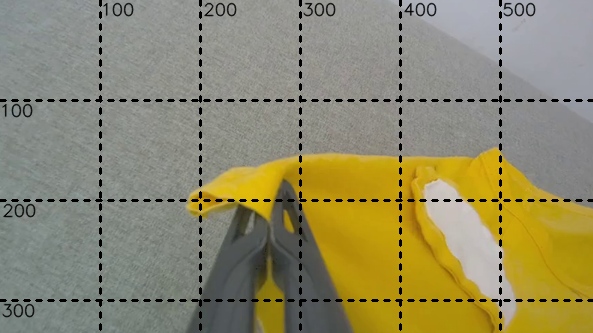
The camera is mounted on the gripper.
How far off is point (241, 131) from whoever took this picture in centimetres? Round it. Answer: It's roughly 19 cm from the lens.
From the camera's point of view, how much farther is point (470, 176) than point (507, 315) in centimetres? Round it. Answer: Something like 3 cm.
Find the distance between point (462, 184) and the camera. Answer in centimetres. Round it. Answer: Looks like 23 cm.
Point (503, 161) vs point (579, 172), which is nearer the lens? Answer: The nearer one is point (503, 161).
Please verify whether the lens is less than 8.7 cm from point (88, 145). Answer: No.
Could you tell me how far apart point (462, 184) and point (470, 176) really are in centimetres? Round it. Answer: approx 1 cm
